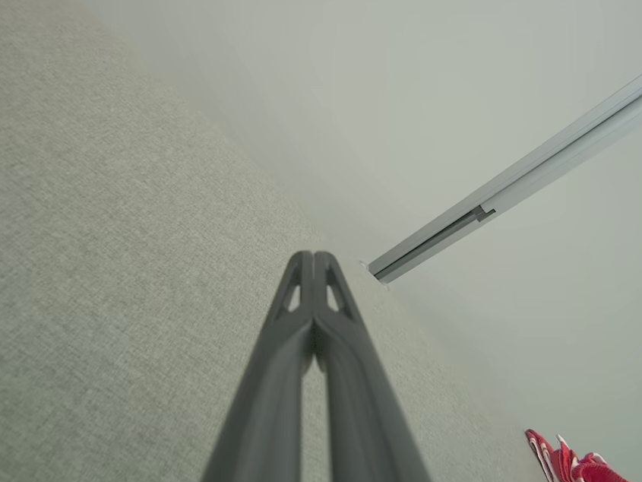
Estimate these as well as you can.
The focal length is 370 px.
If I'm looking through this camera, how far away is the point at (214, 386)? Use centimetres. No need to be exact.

21

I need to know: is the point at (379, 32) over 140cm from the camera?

no

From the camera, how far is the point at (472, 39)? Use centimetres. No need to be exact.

58

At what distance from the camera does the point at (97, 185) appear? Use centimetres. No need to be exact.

23

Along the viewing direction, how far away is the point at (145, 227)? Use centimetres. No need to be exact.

24

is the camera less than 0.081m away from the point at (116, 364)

no

